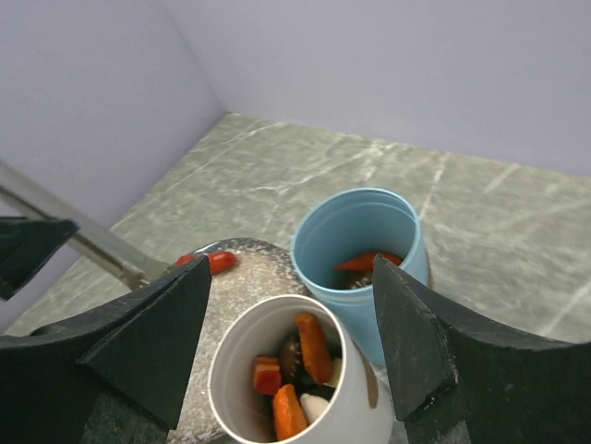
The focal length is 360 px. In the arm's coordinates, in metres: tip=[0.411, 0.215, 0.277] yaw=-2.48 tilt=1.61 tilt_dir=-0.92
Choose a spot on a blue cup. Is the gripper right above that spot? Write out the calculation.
Blue cup: at (357, 221)
Where the gripper would land: (406, 422)
Offset right in the picture ≈ 0.001 m
Offset up in the picture ≈ 0.149 m
Picture right, in the arm's axes = (cos(yaw), sin(yaw)) = (cos(-2.48), sin(-2.48)) = (-0.789, -0.614)
Picture up, in the arm's axes = (-sin(yaw), cos(yaw)) = (0.614, -0.789)
Move = offset right · picture right + offset up · picture up = 0.001 · (-0.789, -0.614) + 0.149 · (0.614, -0.789) = (0.091, -0.118) m
New position = tip + move = (0.411, 0.215) + (0.091, -0.118) = (0.502, 0.097) m
Length of the move = √(0.091² + (-0.118)²) = 0.149 m
Lined up (within 0.02 m)? 0.149 ≥ 0.02, so no
